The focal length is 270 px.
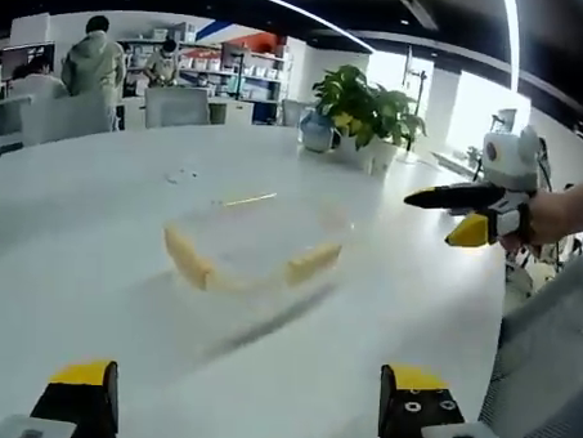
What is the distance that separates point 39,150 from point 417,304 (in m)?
1.062

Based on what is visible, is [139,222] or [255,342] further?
[139,222]

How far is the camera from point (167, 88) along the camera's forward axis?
1.623 meters

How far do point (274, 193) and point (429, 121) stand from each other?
5.941 meters

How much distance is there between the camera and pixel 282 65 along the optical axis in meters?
6.240

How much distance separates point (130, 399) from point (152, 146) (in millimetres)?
725

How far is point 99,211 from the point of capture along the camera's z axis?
0.340 meters

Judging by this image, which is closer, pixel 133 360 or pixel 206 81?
pixel 133 360

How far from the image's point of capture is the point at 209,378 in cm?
17.2

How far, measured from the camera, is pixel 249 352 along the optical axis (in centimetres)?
20.3

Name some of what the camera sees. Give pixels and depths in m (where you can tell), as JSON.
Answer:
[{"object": "white table", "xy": [76, 244], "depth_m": 0.262}, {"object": "clear food container", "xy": [256, 244]}]

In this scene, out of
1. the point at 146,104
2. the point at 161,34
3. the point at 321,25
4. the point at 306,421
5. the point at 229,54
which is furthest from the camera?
the point at 321,25

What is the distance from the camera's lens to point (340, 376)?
19.9cm

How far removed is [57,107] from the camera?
2.683ft

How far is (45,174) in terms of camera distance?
16.79 inches

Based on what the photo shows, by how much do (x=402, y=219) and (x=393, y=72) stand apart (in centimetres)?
624.4

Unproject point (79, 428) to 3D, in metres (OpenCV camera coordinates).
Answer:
(-0.057, 0.058, 0.041)

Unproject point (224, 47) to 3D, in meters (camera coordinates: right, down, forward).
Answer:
(-1.021, -2.977, 3.911)
